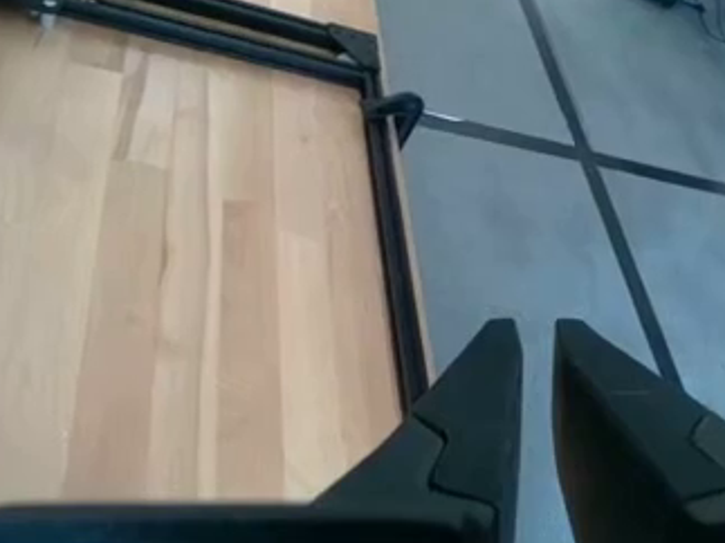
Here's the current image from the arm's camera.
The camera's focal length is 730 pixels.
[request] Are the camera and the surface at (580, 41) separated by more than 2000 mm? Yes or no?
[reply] Yes.
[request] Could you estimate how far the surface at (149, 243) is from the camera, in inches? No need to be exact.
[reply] 24 in.
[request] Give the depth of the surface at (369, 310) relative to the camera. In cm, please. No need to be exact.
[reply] 65 cm.
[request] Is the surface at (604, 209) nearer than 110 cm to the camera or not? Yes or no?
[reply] No.
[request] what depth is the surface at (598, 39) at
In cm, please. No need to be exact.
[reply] 288 cm.
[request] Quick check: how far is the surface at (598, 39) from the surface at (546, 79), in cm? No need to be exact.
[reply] 52 cm.
